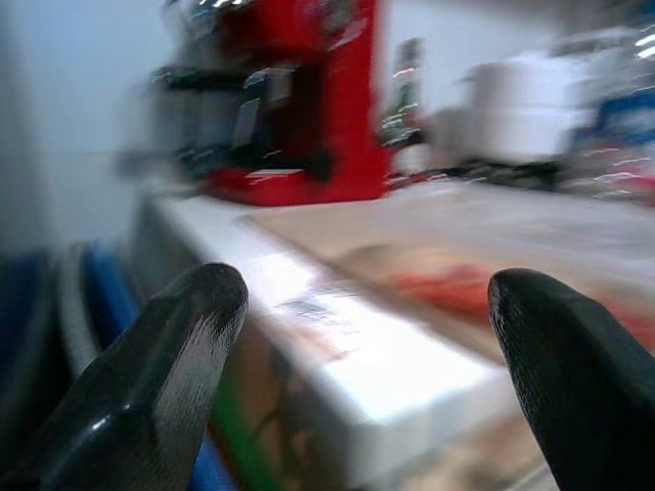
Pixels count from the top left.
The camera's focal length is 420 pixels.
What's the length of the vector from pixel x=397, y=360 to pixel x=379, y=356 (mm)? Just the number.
9

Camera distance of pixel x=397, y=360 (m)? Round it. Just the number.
0.20

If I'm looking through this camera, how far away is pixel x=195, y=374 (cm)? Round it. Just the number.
7

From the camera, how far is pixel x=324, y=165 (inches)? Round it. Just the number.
20

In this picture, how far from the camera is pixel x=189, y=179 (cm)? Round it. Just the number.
52

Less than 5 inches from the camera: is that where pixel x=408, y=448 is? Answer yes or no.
No

